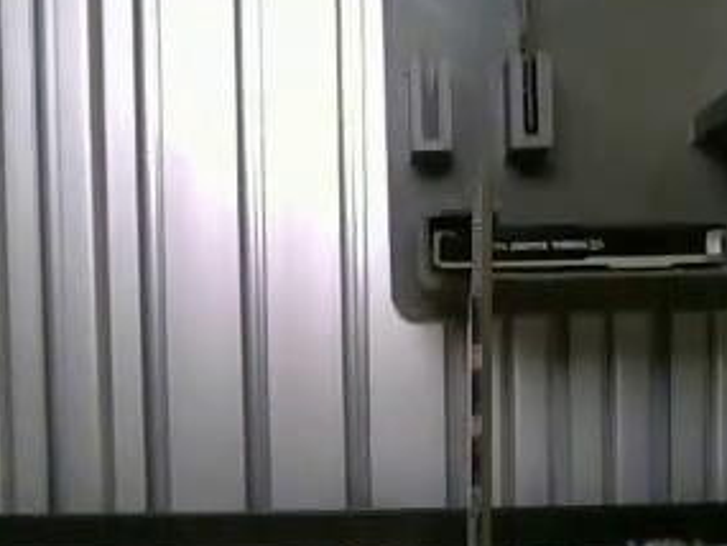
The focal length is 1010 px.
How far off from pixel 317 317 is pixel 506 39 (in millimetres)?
126

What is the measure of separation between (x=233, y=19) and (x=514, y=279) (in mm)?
164

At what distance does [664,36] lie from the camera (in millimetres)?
384

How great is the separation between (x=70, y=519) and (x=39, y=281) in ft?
0.303

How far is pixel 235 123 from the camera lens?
15.69 inches

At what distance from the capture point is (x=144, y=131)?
0.399 meters

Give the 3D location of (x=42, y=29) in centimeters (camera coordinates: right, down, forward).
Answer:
(-12.4, -9.3, 40.3)

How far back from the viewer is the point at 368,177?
0.396 m

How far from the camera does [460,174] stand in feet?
1.250

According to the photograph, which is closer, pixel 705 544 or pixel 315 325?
pixel 705 544

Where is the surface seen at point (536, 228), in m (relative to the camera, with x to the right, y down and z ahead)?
(0.054, -0.013, 0.316)

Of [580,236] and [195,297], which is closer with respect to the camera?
[580,236]

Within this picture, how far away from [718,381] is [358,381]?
14.1 cm

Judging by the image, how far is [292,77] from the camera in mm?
399

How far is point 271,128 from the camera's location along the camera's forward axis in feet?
1.306

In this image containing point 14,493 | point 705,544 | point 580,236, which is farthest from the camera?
point 14,493

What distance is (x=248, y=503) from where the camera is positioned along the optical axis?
387 mm

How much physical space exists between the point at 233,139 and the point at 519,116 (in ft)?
0.363

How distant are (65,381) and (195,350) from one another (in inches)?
2.05

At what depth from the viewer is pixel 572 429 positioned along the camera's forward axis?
387 millimetres

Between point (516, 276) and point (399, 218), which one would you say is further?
point (399, 218)

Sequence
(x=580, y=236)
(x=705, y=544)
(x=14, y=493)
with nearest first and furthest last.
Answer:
(x=580, y=236) < (x=705, y=544) < (x=14, y=493)

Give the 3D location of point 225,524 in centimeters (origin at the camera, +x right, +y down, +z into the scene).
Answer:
(-5.2, 9.5, 37.4)
